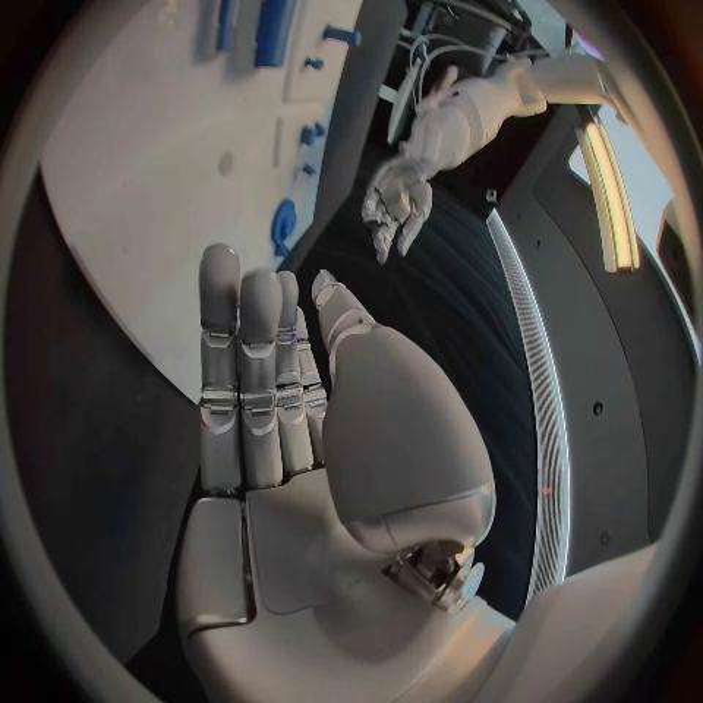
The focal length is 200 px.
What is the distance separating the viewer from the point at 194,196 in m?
0.118

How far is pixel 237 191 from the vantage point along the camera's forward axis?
170 millimetres

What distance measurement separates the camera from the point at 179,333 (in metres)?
0.164

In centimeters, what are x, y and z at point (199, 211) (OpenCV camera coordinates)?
(-13.2, -10.1, 13.2)

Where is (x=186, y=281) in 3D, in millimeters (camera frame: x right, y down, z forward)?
(-156, -54, 152)

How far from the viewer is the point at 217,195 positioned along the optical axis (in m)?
0.144

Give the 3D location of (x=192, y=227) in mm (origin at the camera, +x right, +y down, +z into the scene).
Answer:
(-138, -89, 132)

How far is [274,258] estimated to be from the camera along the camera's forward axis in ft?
1.096

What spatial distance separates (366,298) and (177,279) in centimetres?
74.1

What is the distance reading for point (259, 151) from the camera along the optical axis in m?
0.169

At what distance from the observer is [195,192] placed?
4.61 inches

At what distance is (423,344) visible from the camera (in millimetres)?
844

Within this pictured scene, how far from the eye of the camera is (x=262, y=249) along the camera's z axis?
0.284m
